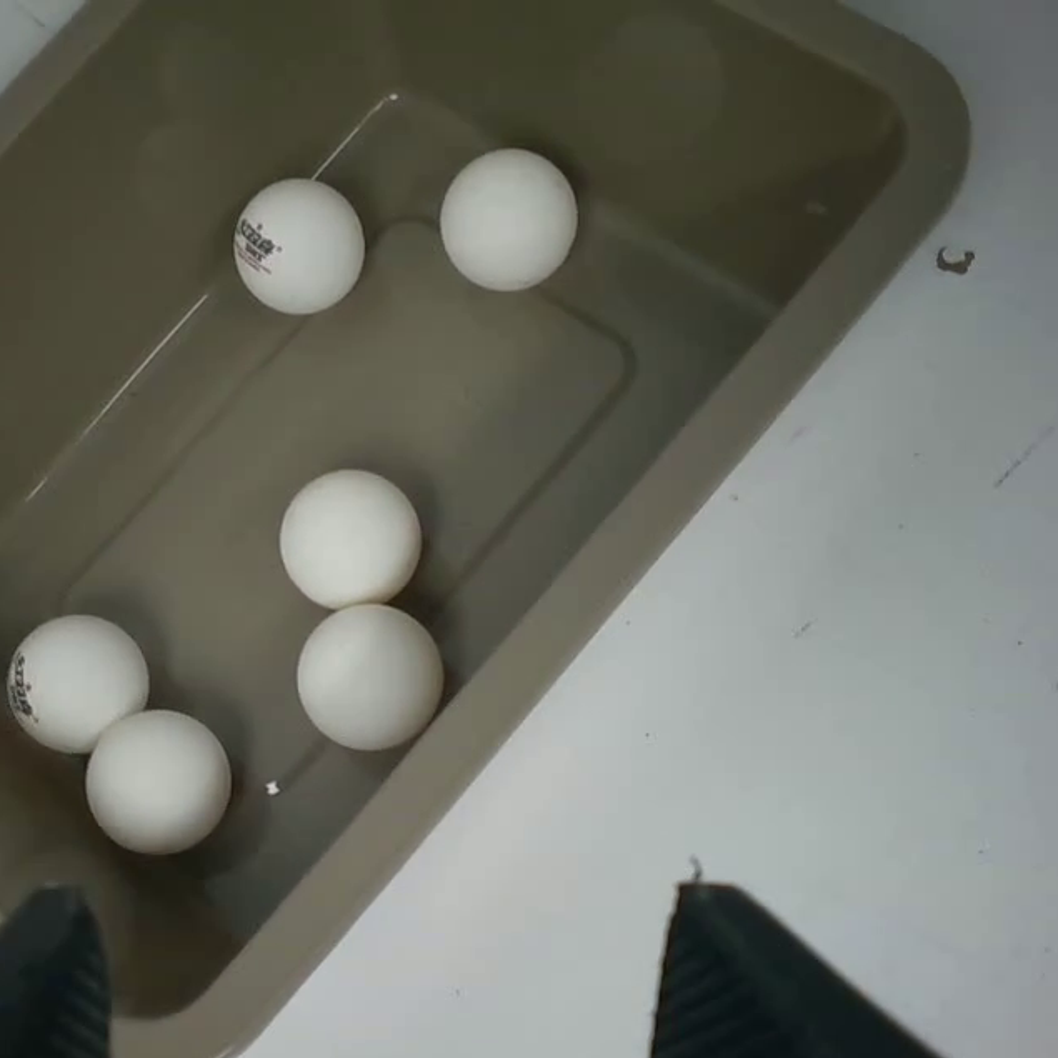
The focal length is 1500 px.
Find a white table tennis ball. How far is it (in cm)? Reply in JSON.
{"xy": [512, 197], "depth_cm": 44.5}
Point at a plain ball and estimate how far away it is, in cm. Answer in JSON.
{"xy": [372, 660], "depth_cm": 40.4}
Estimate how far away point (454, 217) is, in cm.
45.8
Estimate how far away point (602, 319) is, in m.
0.471
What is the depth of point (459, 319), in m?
0.482
